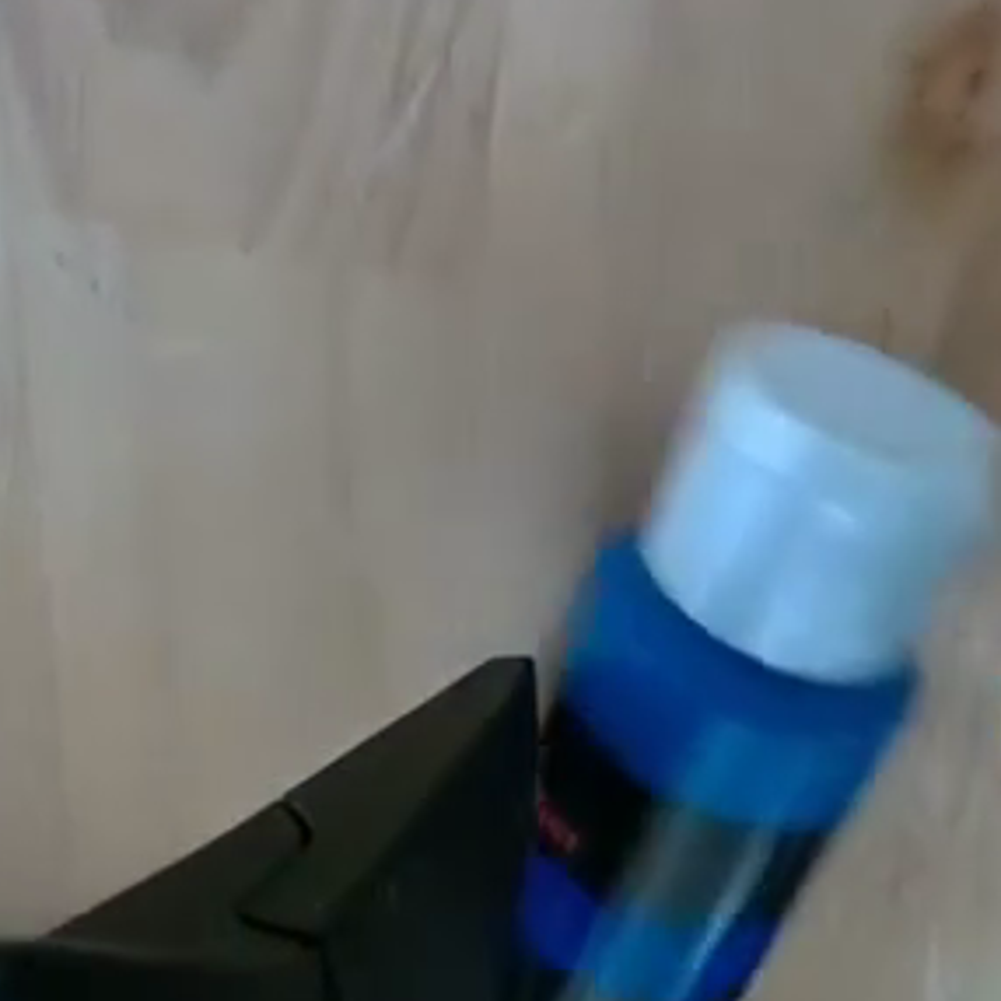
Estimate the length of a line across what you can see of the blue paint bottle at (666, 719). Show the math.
True size: about 3.0 cm
Opposite edges: (567, 664), (842, 817)
Apparent size = sqrt((842 - 567)^2 + (817 - 664)^2) = 315 px
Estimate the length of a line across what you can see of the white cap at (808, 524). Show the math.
True size: about 3.1 cm
Opposite edges: (744, 653), (891, 358)
Apparent size = sqrt((891 - 744)^2 + (653 - 358)^2) = 330 px
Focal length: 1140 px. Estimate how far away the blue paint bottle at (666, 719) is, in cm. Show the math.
Distance = focal length * true size / apparent size = 1140 * 3.0 / 315 = 10.9 cm
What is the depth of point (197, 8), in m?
0.114
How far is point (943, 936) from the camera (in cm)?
17.6
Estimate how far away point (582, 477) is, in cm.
13.8
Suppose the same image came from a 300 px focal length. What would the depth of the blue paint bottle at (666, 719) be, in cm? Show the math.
Distance = focal length * true size / apparent size = 300 * 3.0 / 315 = 2.9 cm
